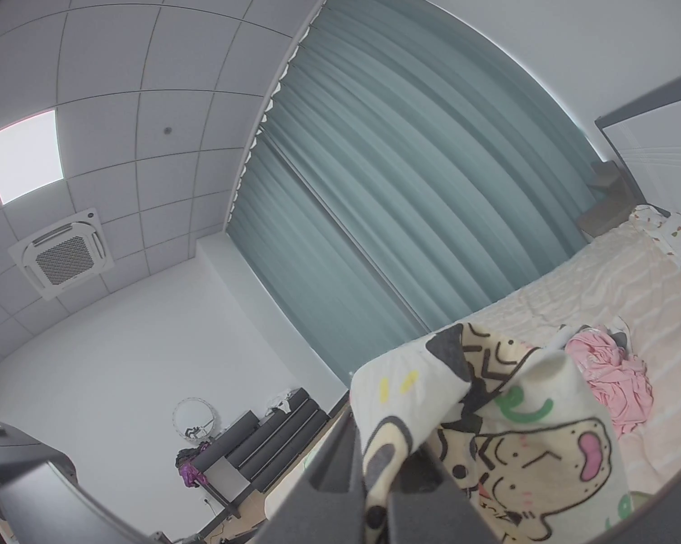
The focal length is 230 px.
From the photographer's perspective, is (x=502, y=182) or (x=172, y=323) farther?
(x=172, y=323)

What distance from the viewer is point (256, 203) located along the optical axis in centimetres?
265.5

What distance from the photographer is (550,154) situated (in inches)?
36.68

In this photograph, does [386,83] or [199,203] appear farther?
[199,203]

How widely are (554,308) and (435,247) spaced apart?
0.960m

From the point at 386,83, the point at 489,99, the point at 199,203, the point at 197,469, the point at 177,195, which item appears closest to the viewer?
the point at 489,99

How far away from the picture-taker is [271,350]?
2.809m

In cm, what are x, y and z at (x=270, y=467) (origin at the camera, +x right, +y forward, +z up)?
(-79.4, 195.8, -202.4)

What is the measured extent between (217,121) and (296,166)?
878mm

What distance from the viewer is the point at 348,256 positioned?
6.833ft

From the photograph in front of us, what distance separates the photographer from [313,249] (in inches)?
91.62

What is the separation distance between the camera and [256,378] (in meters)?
2.745

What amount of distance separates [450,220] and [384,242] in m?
0.544

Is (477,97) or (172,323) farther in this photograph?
(172,323)

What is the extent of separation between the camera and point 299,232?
237.1cm

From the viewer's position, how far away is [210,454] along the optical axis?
5.895ft

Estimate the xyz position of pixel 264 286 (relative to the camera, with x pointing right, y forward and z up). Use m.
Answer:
(-1.063, 3.213, -0.193)

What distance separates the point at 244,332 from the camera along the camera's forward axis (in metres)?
3.007

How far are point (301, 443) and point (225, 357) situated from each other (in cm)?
140.5

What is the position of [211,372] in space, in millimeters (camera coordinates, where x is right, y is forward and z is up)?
(-1606, 2558, -1201)

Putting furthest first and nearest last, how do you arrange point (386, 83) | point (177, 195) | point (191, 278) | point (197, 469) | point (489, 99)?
point (191, 278)
point (177, 195)
point (197, 469)
point (386, 83)
point (489, 99)

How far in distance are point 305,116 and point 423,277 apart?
5.500 feet

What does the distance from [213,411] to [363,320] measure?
2084 mm
